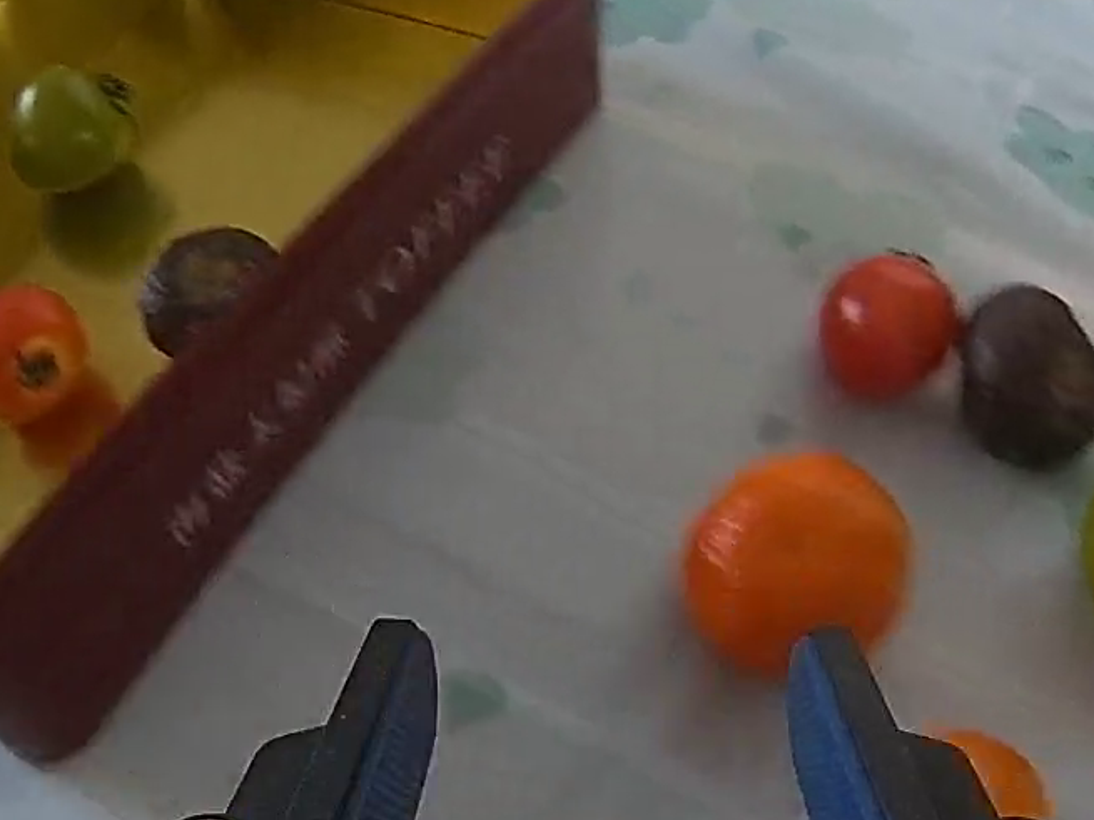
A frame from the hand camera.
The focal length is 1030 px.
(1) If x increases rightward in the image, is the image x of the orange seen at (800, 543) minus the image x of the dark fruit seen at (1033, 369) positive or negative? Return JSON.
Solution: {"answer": "negative"}
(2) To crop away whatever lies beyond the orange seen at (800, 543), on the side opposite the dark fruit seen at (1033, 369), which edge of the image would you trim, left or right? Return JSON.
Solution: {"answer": "left"}
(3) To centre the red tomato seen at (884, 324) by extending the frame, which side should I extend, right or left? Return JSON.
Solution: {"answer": "right"}
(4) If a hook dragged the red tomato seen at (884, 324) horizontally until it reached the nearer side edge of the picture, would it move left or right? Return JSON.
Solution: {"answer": "right"}
